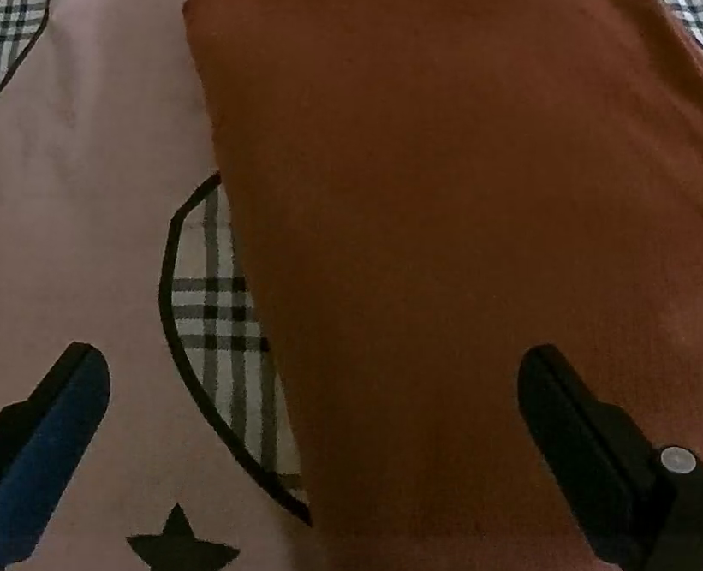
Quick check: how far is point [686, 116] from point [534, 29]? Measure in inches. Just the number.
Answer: 3.1
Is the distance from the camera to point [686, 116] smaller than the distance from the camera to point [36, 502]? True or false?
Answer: false
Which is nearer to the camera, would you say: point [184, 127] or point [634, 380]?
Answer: point [634, 380]
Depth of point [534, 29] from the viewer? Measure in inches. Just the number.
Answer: 7.8
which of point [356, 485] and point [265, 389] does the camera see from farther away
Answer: point [265, 389]
